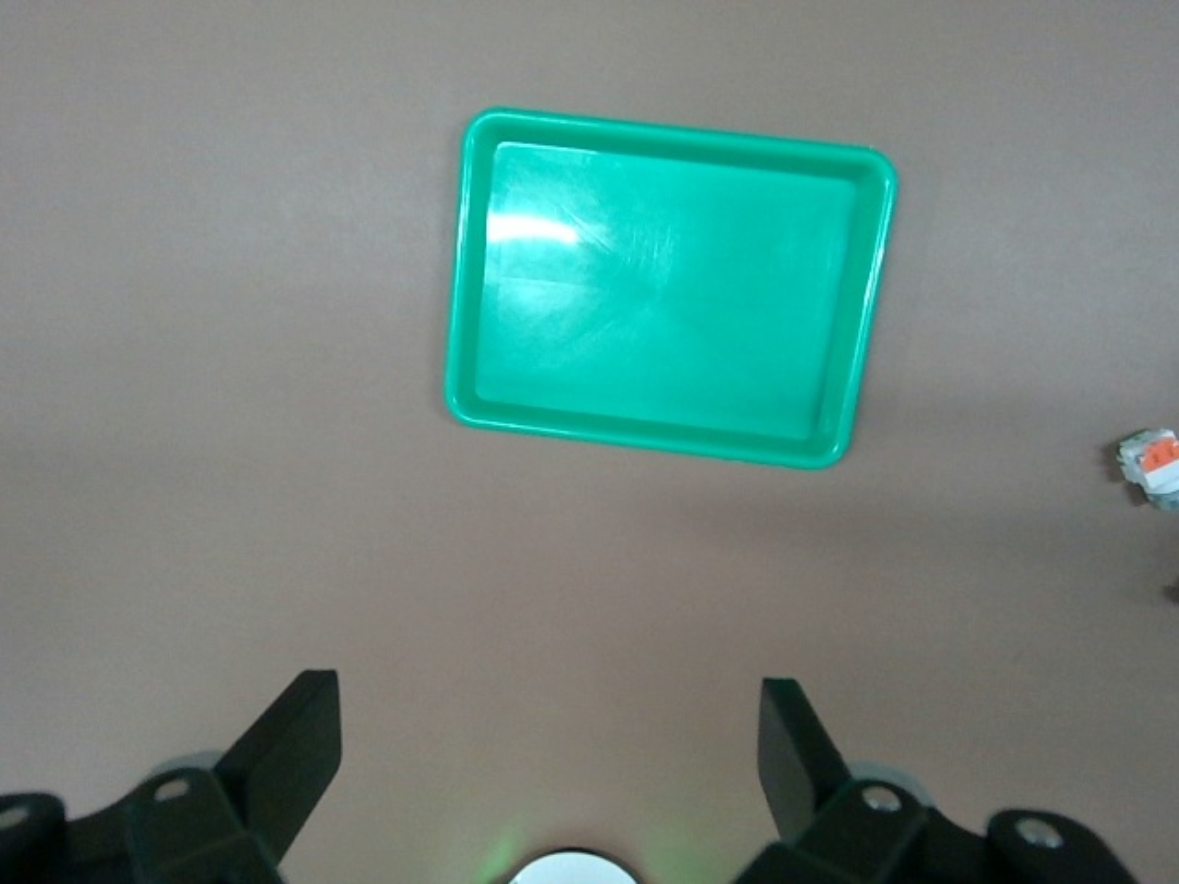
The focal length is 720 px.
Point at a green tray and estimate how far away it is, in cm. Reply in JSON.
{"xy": [671, 288], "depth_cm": 59.2}
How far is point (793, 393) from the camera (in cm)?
60.4
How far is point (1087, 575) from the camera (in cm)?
62.4
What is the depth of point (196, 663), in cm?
69.2
